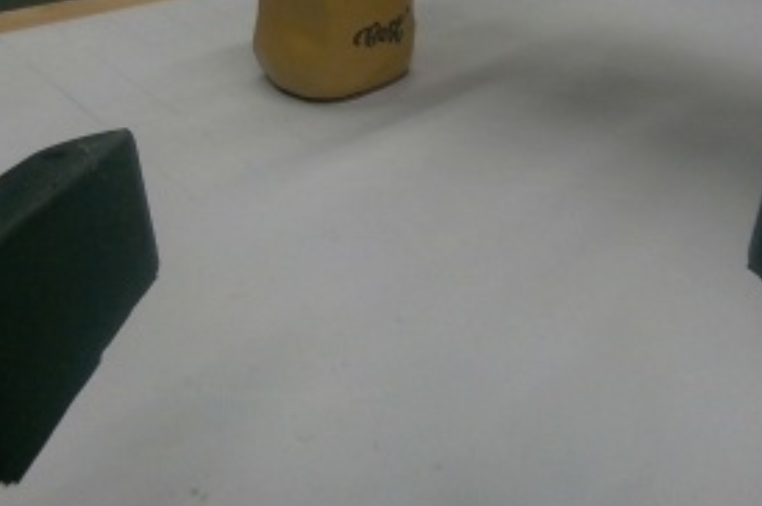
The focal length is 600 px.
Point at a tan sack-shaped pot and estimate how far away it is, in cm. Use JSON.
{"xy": [335, 23], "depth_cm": 27.5}
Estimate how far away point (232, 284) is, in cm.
19.2
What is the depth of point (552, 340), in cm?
18.2
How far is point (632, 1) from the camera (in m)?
0.46
